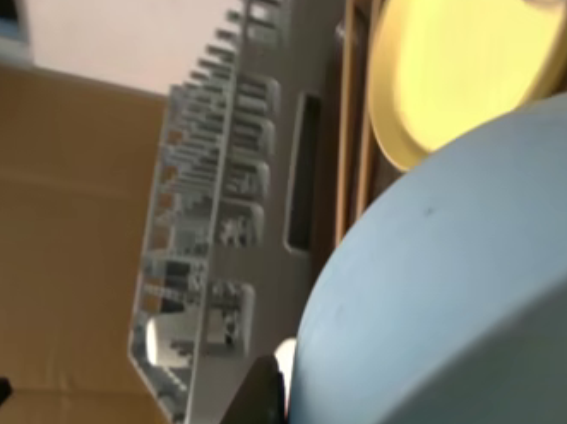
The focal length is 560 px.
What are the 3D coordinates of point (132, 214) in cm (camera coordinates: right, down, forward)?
(-30.2, 0.5, 111.7)

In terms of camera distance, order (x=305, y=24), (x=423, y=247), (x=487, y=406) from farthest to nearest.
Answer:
(x=305, y=24) → (x=487, y=406) → (x=423, y=247)

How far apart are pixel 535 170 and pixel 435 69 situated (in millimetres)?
319

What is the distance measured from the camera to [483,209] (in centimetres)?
6.9

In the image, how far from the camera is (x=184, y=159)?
95.0 centimetres

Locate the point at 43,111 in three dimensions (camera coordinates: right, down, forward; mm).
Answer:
(-470, -197, 1083)

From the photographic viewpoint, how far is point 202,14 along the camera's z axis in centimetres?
83.6

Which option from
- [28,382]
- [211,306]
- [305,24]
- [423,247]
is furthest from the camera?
[28,382]

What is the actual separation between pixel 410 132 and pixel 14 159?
0.901m

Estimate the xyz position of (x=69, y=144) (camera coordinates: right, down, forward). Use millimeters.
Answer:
(-422, -134, 1091)

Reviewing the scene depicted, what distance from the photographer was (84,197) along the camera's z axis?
1.089m

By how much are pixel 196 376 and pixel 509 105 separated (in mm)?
322

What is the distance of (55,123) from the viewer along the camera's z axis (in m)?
1.087

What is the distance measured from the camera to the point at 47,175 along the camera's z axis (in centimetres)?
107.0

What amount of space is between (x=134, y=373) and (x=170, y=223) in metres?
0.341

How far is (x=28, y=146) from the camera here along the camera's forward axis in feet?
3.490

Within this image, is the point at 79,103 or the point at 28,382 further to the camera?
the point at 79,103

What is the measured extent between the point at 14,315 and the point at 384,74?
0.882 metres

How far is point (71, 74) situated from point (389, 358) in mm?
1170

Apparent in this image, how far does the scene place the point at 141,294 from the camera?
36.26 inches

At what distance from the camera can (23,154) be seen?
106.0cm

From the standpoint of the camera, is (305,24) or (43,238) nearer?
(305,24)

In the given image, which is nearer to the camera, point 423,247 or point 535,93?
point 423,247
